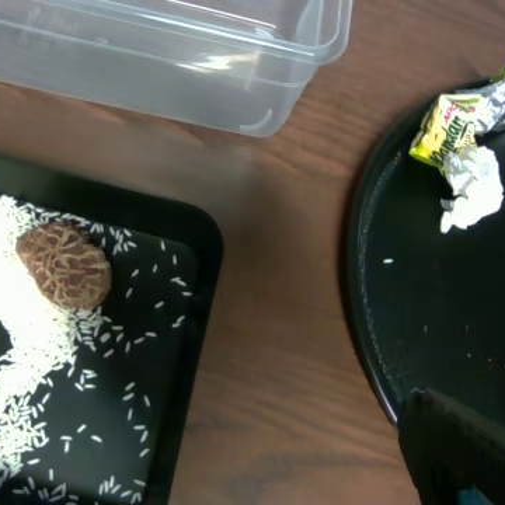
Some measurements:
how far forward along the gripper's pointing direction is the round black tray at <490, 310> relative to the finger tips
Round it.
19 centimeters
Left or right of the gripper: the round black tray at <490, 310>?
Right
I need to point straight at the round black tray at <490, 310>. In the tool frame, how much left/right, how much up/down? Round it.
Right by 21 centimeters, down by 10 centimeters
